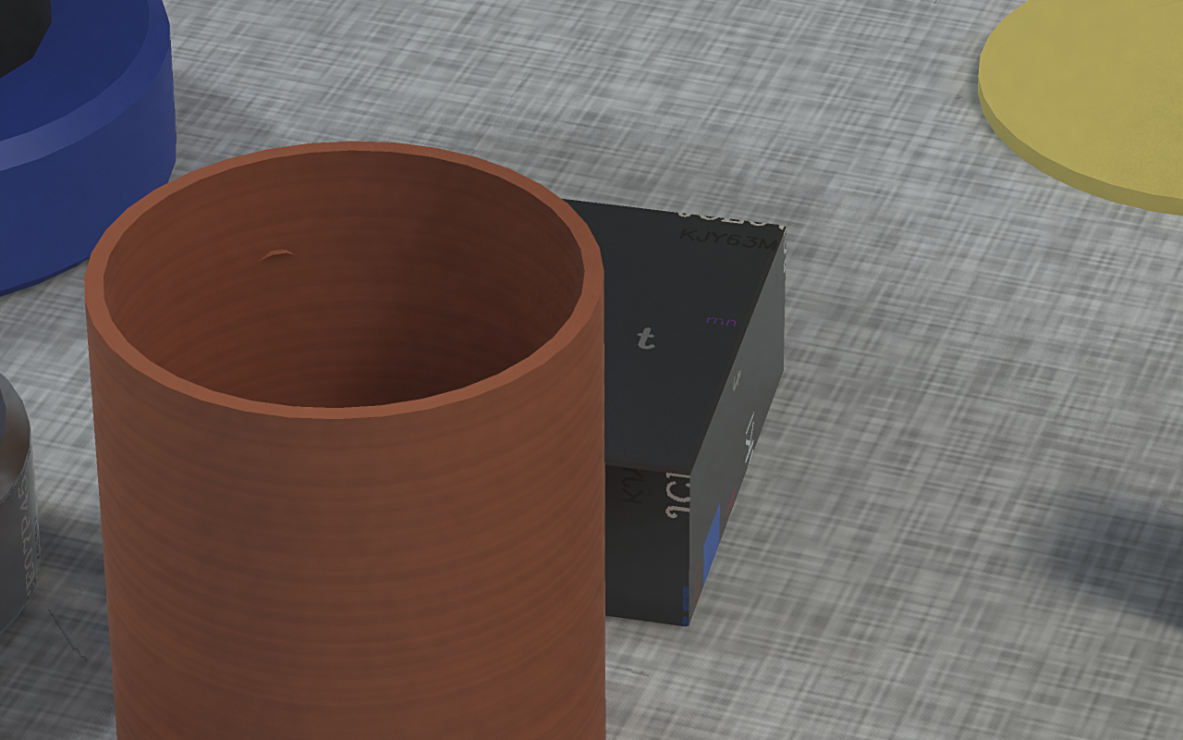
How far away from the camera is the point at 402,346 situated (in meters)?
0.819

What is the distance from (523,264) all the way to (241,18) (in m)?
0.283

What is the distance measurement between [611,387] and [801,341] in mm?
85

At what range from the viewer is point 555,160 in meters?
1.014

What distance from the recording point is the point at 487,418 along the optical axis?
2.432 feet

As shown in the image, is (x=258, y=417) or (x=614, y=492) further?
(x=614, y=492)

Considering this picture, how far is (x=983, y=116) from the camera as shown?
1.028 m

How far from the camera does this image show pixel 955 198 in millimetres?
1001

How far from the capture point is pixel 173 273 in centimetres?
79.5

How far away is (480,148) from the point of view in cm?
101.8

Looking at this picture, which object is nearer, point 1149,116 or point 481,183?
point 481,183

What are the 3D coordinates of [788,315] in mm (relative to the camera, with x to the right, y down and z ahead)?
(39, -11, 964)

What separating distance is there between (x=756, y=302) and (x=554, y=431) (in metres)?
0.156

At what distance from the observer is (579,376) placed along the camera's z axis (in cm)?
75.7

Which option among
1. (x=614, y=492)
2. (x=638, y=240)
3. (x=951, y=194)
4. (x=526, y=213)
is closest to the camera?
(x=526, y=213)

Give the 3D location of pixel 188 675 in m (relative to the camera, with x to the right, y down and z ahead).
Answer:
(-0.064, 0.048, 0.770)
